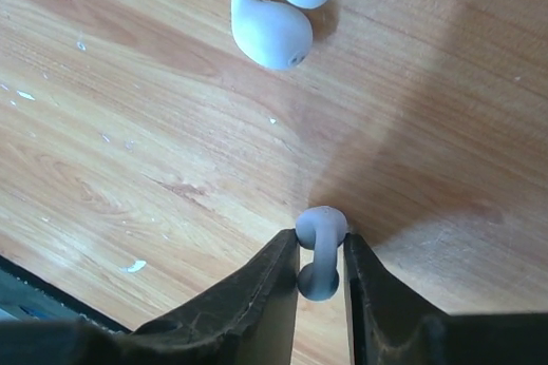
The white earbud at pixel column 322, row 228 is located 1 centimeter from the end effector's fingertips.
